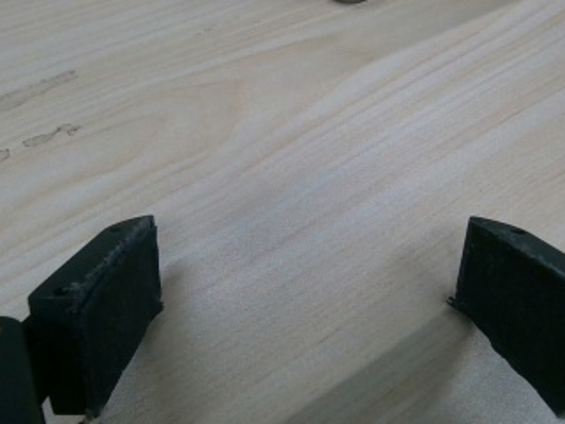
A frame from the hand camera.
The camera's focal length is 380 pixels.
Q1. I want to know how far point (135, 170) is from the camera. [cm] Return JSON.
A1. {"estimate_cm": 12.8}

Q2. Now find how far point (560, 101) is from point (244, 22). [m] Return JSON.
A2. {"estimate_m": 0.127}

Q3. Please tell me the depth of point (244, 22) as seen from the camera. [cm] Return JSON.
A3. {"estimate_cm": 16.1}

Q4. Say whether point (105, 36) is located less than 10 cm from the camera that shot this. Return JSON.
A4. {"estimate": false}

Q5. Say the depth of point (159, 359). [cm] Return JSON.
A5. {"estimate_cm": 10.2}

